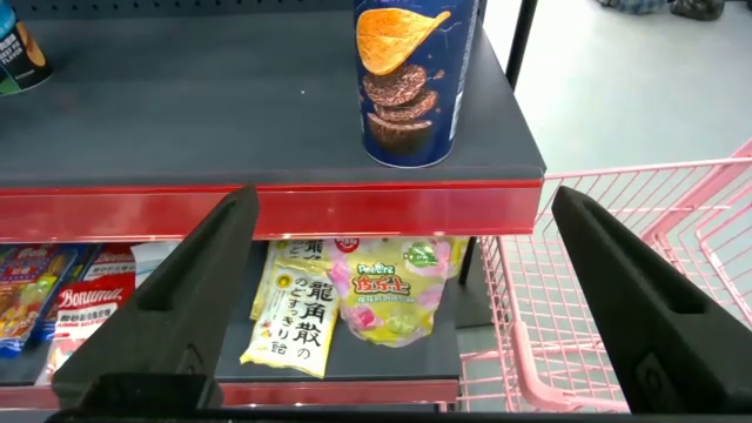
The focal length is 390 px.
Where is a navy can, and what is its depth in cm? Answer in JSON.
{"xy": [414, 33], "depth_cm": 20.1}
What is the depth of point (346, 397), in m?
0.599
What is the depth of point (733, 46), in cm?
227.9
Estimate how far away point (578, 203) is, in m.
0.114
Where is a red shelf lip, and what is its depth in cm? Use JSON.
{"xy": [452, 207], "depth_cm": 27.1}
